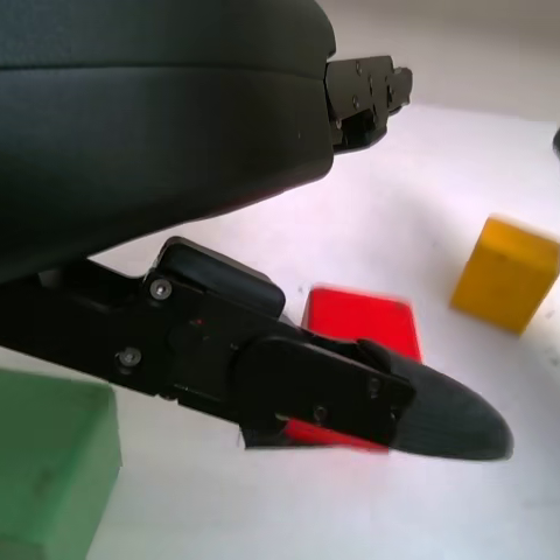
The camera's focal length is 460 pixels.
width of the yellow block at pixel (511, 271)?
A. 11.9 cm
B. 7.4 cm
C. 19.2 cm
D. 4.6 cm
D.
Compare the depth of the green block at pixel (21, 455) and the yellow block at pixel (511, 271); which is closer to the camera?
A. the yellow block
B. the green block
B.
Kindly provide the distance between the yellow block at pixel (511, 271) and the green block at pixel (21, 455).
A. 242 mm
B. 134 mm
A.
